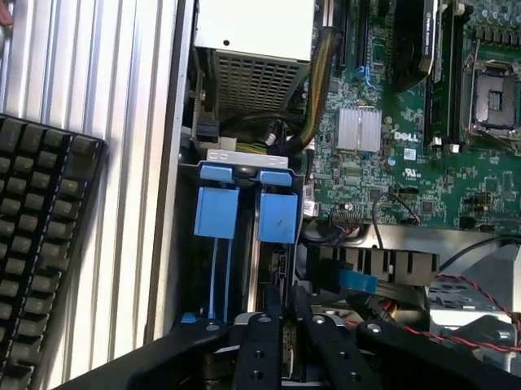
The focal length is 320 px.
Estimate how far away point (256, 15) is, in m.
0.170
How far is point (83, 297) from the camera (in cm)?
31.6
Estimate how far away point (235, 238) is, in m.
0.204
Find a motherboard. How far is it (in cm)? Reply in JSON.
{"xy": [435, 142], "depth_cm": 31.7}
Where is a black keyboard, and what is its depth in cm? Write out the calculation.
Location: (50, 166)
Edge pixels: (52, 128), (52, 359)
Span in pixels = 359 − 128 = 231 px
Physical span ≈ 22.0 cm
Distance = focal length × physical span / span in pixels = 320 × 22.0 / 231 = 30.5 cm
